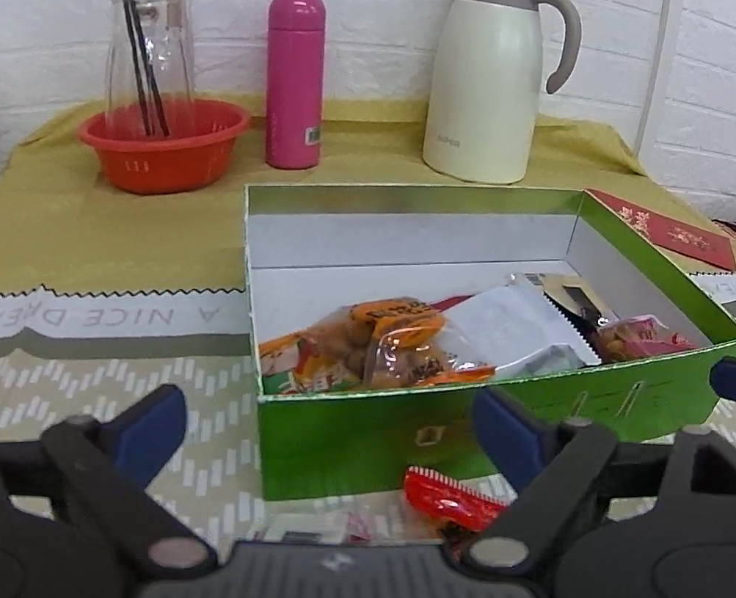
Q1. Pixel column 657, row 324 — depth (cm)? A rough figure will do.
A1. 30

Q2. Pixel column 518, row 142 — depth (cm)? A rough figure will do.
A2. 61

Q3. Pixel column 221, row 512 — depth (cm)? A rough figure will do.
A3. 23

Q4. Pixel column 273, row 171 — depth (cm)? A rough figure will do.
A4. 59

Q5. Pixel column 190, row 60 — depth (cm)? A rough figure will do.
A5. 53

